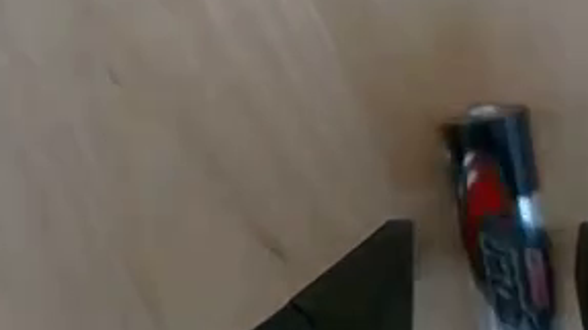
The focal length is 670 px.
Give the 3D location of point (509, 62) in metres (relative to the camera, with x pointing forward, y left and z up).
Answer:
(0.105, -0.035, 0.017)

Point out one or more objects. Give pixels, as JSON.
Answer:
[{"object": "red band", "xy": [507, 271]}]

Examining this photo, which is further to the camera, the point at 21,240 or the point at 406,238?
the point at 21,240

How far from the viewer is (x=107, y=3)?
0.379 ft

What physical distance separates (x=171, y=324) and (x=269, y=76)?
4.7 cm

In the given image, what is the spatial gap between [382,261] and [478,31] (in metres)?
0.043

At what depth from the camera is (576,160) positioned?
0.106 metres

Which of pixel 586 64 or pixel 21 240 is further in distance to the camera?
pixel 21 240

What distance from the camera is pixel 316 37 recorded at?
0.110 m

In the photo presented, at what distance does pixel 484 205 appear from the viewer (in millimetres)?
105

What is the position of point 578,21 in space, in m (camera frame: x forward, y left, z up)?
(0.102, -0.046, 0.024)

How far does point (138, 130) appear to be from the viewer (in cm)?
11.9

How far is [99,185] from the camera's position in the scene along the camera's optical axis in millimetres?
122

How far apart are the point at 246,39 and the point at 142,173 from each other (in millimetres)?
29

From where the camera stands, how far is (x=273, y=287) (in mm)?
119

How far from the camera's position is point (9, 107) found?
0.400 ft

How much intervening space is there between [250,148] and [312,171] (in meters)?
0.011
